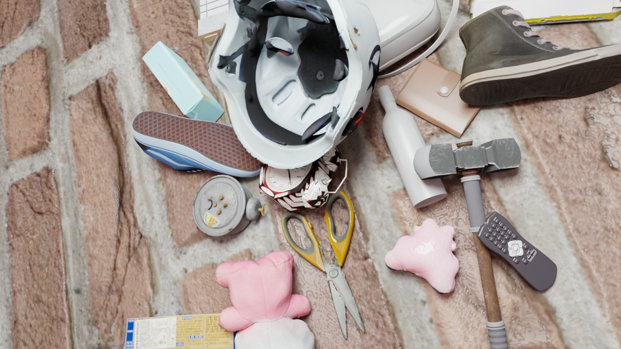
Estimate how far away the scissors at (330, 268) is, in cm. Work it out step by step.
Edge pixels: (295, 213), (346, 338)
True size parallel to the image plane: about 21.1 cm
Apparent size = sqrt((346 - 295)^2 + (338 - 213)^2) = 135 px
Focal length: about 450 px
Distance = focal length * true size / apparent size = 450 * 21.1 / 135 = 70.3 cm
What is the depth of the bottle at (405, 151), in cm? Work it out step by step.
Edge pixels: (381, 86), (433, 203)
True size parallel to the image plane: about 19.5 cm
Apparent size = sqrt((433 - 381)^2 + (203 - 86)^2) = 128 px
Distance = focal length * true size / apparent size = 450 * 19.5 / 128 = 68.6 cm
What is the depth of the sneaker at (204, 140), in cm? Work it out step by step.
Edge pixels: (133, 137), (257, 160)
True size parallel to the image plane: about 22.7 cm
Apparent size = sqrt((257 - 133)^2 + (160 - 137)^2) = 126 px
Distance = focal length * true size / apparent size = 450 * 22.7 / 126 = 81.1 cm
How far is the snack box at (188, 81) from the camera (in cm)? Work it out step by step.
Edge pixels: (153, 45), (215, 121)
True size parallel to the image plane: about 18.5 cm
Apparent size = sqrt((215 - 153)^2 + (121 - 45)^2) = 98 px
Distance = focal length * true size / apparent size = 450 * 18.5 / 98 = 84.9 cm
